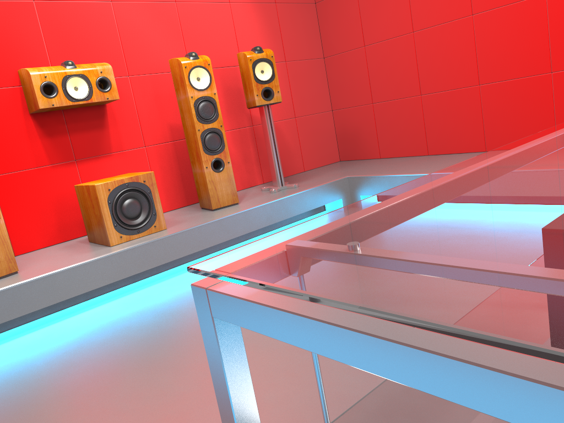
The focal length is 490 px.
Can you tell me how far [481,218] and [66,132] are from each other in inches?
127

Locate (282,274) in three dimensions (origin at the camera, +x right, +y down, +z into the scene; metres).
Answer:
(0.00, 0.04, 0.34)

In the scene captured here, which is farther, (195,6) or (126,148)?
(195,6)

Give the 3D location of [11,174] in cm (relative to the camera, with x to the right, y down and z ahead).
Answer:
(-164, -23, 296)

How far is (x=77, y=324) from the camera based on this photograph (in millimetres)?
2350

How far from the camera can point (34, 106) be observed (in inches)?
114

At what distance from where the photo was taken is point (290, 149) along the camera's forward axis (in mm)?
4425

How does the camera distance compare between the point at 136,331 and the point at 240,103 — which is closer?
the point at 136,331

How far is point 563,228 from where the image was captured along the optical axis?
1.07ft

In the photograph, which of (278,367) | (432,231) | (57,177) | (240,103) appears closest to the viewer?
(432,231)

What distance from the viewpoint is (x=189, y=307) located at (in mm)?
2305

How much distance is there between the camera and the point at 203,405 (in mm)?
1463

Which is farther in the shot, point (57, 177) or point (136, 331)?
point (57, 177)

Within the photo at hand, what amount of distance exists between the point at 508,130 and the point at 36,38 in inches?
128

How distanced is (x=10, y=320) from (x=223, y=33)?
262 cm

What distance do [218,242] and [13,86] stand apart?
156 centimetres

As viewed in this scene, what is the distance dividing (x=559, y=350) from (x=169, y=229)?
113 inches

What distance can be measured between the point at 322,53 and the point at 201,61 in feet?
5.91

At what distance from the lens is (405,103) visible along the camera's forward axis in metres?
4.13

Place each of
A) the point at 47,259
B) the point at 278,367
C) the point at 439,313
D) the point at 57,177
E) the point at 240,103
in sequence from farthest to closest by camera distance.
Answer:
the point at 240,103 → the point at 57,177 → the point at 47,259 → the point at 278,367 → the point at 439,313

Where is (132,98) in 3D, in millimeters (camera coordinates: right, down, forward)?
(-1054, -798, 3443)

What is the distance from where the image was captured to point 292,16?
4.39 meters

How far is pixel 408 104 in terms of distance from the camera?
162 inches
